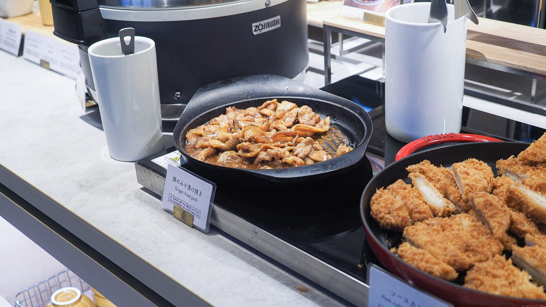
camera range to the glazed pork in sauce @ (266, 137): 0.985 m
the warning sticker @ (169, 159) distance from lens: 1.025 m
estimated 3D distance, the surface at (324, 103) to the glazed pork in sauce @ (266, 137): 0.132 m
